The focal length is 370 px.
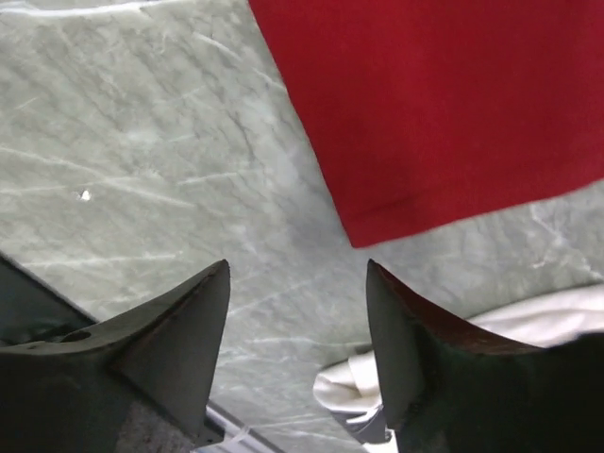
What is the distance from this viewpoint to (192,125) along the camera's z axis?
6.54 inches

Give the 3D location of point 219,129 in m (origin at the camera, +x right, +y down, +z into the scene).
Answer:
(-0.041, -0.043, 0.167)

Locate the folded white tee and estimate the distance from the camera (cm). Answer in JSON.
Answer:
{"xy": [557, 316], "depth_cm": 24.0}

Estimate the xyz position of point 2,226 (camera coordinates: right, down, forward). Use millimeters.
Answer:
(-167, 1, 199)

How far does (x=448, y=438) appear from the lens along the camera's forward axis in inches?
2.59

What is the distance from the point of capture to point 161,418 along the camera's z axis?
0.083 m

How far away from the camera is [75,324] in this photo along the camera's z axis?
9.91 inches

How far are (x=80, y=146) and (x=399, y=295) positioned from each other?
15.8 centimetres

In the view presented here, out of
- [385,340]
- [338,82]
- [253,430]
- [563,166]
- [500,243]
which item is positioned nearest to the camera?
[385,340]

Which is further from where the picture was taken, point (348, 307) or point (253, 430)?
point (253, 430)

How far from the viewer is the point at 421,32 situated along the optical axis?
0.469 ft

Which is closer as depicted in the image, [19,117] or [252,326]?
[19,117]

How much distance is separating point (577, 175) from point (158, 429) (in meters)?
0.210

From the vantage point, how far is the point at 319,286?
0.236 m

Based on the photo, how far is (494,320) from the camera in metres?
0.251

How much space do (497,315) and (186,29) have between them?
0.814ft

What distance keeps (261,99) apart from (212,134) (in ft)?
0.094

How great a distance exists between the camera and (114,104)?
0.521ft
